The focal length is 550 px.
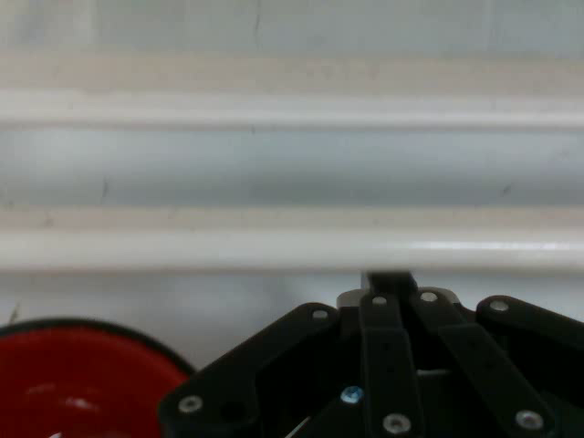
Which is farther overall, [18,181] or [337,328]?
[18,181]

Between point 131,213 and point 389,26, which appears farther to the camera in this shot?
point 389,26

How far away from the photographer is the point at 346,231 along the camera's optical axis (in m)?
0.16

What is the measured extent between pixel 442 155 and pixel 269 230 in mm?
161

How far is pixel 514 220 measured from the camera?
16.2 cm

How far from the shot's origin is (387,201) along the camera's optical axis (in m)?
0.28

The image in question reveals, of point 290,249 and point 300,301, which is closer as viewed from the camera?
point 290,249

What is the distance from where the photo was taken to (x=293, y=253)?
0.16 metres

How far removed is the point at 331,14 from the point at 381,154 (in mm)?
92

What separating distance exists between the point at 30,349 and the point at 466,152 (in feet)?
0.72

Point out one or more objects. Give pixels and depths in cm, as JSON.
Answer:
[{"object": "red bowl", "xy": [78, 378], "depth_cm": 20.8}]

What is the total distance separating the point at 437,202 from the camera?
0.925ft

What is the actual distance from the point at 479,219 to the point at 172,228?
8.9 cm

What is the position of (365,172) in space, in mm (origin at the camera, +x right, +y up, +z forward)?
(37, 23, 284)

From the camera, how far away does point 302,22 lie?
12.40 inches

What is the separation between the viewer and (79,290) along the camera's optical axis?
10.02 inches

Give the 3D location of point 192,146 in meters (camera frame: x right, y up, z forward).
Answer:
(-0.051, 0.037, 0.284)

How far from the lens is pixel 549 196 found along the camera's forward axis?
285mm
